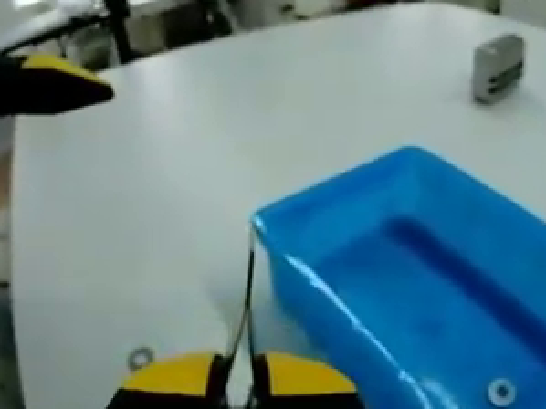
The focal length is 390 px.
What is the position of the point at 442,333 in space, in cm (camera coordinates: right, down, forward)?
(9.1, 7.0, 18.6)

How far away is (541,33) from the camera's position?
2.345 feet

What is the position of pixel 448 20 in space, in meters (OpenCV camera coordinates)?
(0.433, -0.425, 0.789)

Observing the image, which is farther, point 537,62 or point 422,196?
point 537,62

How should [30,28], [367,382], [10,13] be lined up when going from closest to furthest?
1. [367,382]
2. [30,28]
3. [10,13]

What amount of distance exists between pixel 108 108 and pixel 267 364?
47.3cm

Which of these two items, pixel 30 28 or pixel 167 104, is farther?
pixel 30 28

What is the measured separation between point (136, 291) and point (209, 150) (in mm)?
174

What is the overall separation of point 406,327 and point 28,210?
31.5 cm

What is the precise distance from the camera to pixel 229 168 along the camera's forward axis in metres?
0.335

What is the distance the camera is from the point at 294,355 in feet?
0.619

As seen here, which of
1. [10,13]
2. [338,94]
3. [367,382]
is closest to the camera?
[367,382]

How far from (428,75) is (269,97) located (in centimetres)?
23.1

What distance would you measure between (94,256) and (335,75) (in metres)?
0.395

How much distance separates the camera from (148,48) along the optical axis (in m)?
2.559

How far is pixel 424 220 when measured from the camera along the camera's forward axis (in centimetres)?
24.2

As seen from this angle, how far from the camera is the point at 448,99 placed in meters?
0.422

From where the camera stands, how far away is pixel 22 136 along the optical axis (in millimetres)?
442

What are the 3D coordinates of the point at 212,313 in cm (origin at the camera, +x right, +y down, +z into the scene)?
(-3.3, 6.2, 21.3)

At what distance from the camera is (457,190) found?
0.694 ft

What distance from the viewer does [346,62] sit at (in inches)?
21.72

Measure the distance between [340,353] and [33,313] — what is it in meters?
0.188

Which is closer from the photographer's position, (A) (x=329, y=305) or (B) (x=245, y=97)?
(A) (x=329, y=305)
